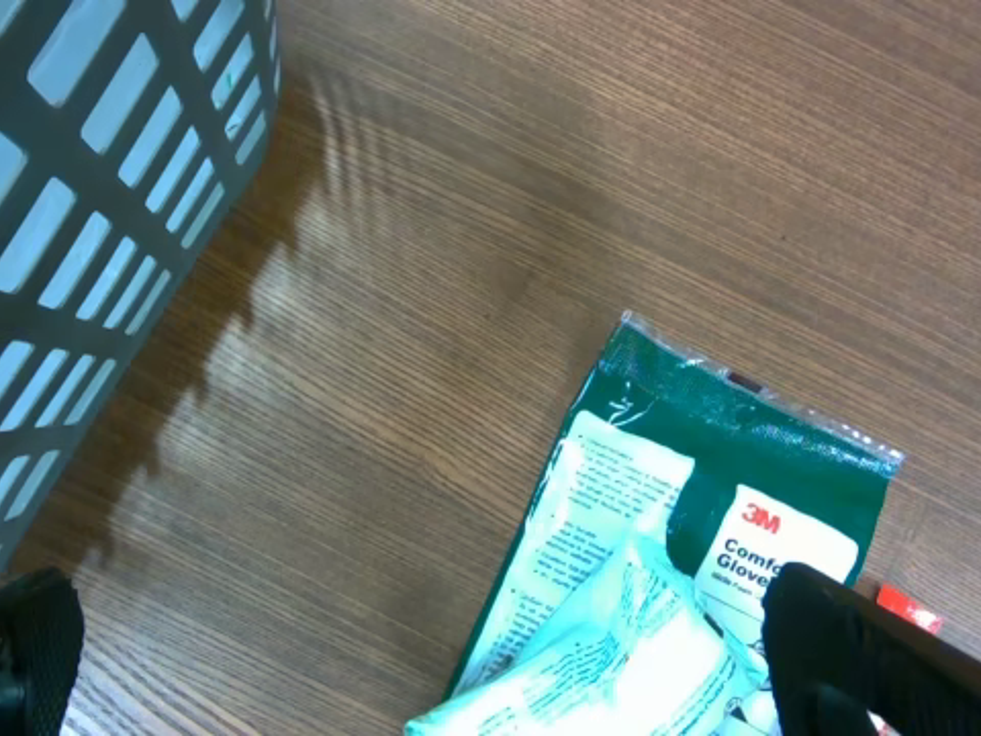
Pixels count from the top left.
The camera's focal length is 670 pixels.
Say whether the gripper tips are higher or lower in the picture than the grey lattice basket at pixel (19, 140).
Lower.
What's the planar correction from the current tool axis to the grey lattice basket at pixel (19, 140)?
Left: 74 millimetres, up: 57 millimetres.
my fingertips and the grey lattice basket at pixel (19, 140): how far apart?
109 millimetres.
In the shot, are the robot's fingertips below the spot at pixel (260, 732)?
No.
